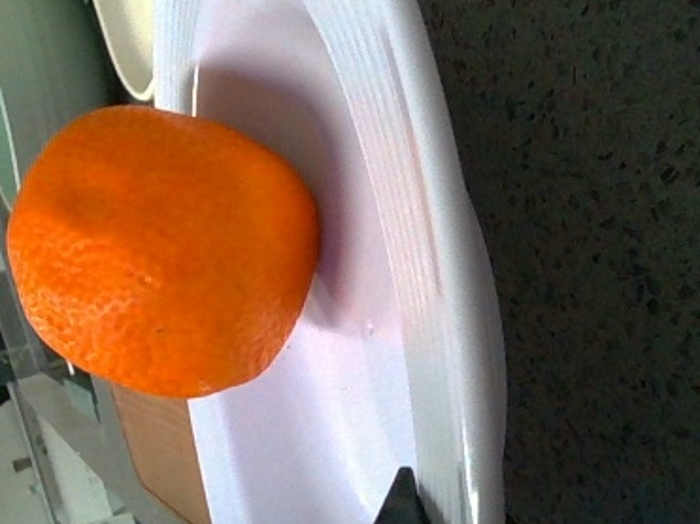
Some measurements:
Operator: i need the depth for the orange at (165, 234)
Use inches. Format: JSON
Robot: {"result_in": 6}
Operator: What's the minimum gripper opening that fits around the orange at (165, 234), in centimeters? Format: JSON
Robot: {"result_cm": 6}
